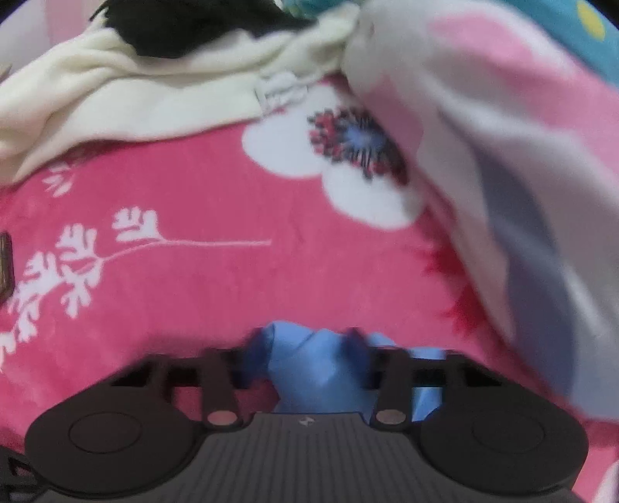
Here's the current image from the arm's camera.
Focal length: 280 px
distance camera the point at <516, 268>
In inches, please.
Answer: 5.2
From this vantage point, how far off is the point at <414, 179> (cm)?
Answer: 22.0
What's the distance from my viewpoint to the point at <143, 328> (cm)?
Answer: 14.2
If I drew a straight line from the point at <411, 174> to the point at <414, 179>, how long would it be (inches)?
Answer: 0.3
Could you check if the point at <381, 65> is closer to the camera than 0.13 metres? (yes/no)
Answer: no
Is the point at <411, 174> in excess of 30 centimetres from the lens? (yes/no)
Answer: no
